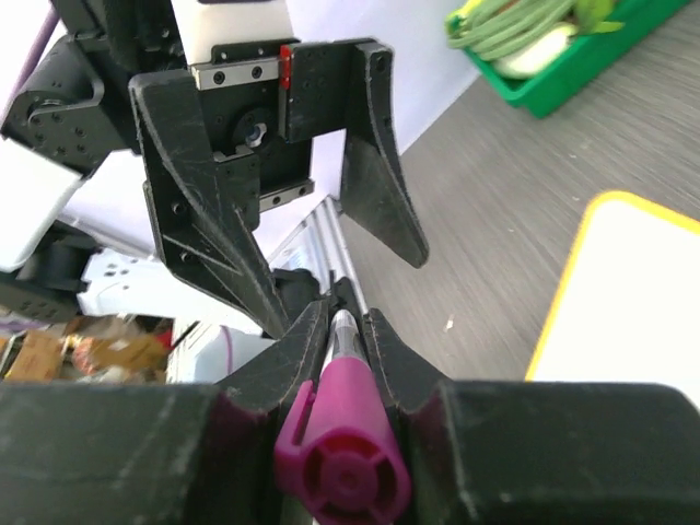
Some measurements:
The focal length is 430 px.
For this image, determine the depth of the spot at pixel <313, 330>.
A: 22.7 centimetres
B: 2.9 centimetres
C: 5.7 centimetres
D: 11.4 centimetres
D
What's the distance from my viewpoint to the spot at pixel <435, 201>?
A: 32.0 centimetres
B: 58.5 centimetres
B
How far is the spot at pixel <109, 290> from me, looking through this camera?
A: 44.6 centimetres
B: 78.5 centimetres
A
How far is the spot at pixel <407, 101> from where the picture was taken?
A: 37.8 centimetres
B: 20.3 centimetres
C: 70.4 centimetres
C
Give the range difference of the spot at pixel <416, 315> relative to the spot at pixel <553, 257>.
A: 20.3 centimetres
B: 10.1 centimetres
B
